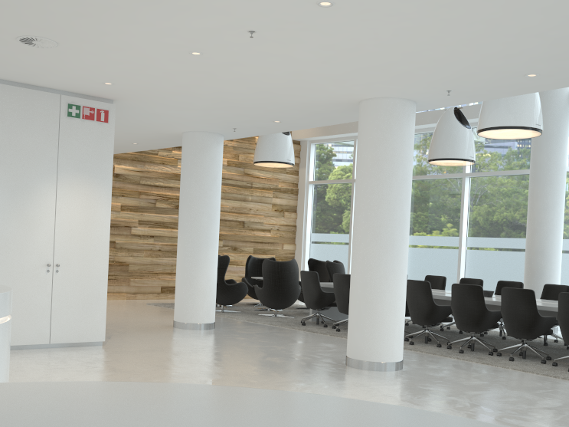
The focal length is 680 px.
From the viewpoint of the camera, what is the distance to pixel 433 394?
6.50m

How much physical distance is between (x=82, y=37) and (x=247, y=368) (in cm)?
377

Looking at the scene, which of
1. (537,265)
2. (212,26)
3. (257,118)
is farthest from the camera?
(537,265)

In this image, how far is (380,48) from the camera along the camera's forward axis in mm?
5994

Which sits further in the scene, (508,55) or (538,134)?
(538,134)

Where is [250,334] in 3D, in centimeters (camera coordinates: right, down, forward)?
(-53, 185, 1028)

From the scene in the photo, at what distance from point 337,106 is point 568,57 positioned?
303cm

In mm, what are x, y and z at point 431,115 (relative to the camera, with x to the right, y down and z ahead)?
(3285, -2180, 15450)

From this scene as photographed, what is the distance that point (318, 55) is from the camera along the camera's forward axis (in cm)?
629

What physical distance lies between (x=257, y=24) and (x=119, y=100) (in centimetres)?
368

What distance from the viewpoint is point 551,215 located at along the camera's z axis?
12.9 meters

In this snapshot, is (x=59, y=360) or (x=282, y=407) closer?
(x=282, y=407)

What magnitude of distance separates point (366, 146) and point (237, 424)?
6788 mm

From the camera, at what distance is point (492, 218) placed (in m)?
14.7

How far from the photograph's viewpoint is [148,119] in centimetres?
991

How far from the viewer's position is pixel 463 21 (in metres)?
5.22

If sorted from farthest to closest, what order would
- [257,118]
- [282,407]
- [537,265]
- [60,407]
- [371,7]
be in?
1. [537,265]
2. [257,118]
3. [371,7]
4. [282,407]
5. [60,407]

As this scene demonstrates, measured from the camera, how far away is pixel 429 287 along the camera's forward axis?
9.85 metres

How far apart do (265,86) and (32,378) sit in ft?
12.7

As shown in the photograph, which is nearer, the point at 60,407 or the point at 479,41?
the point at 60,407

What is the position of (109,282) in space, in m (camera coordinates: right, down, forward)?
(-3.92, 1.55, 15.10)

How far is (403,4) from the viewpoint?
4.94 metres

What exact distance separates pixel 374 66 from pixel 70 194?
3997 millimetres
